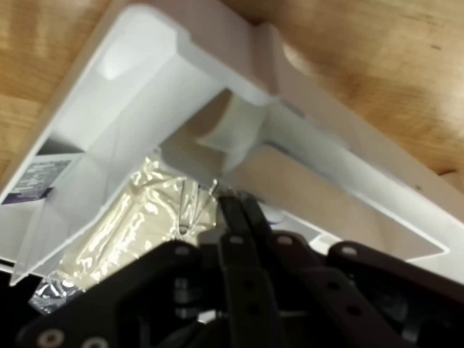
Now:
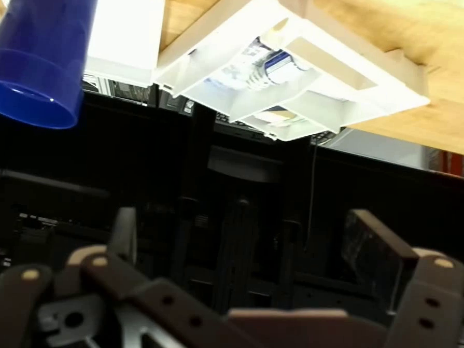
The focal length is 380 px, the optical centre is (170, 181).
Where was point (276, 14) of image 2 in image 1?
[191, 73]
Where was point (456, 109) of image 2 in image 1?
out of view
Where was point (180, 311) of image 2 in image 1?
on the gripper
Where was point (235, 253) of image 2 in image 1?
out of view
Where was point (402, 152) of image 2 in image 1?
hidden
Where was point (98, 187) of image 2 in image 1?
out of view
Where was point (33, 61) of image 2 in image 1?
out of view
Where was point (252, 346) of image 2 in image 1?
on the gripper
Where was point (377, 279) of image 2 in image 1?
on the gripper
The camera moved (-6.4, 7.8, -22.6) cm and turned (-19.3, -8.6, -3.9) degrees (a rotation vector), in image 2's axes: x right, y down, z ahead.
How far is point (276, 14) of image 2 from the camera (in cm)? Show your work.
Match in image 1: (191, 73)
Lens distortion: small
Corrected for the turn = (191, 73) rotated by (19.3, 8.6, 3.9) degrees = (273, -87)
Disparity in y = -87 - 14 = -101 px
Pixels from centre = -87 - 181 = -268 px
Depth = (focal length · move down - pixels from centre · move ahead) / disparity = (380 · 7.8 - (-268) · (-22.6)) / (-101) = (2964 - 6056.8) / (-101) = -3092.8 / (-101) = 30.6 cm
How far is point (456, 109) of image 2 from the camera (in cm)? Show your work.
Match in image 1: out of view, so can't triangulate
Depth by eye ≈ 46.1 cm
